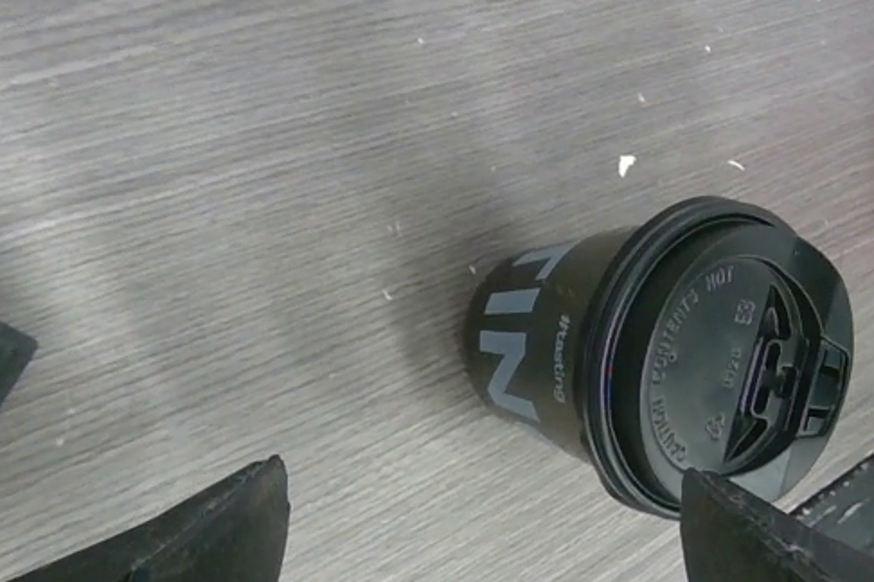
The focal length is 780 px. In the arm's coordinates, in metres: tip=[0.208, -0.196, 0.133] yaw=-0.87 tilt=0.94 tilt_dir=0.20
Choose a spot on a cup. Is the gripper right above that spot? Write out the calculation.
Cup: at (660, 335)
Where the gripper would land: (284, 415)
Offset right in the picture ≈ 0.059 m
Offset up in the picture ≈ 0.027 m
Picture right, in the arm's axes = (cos(yaw), sin(yaw)) = (cos(-0.87), sin(-0.87)) = (0.645, -0.764)
Picture up, in the arm's axes = (-sin(yaw), cos(yaw)) = (0.764, 0.645)
Move = offset right · picture right + offset up · picture up = 0.059 · (0.645, -0.764) + 0.027 · (0.764, 0.645) = (0.059, -0.028) m
Goal = tip + move = (0.208, -0.196) + (0.059, -0.028) = (0.267, -0.224) m
Length of the move = √(0.059² + (-0.028)²) = 0.065 m
Lined up (within 0.02 m)? 0.065 ≥ 0.02, so no
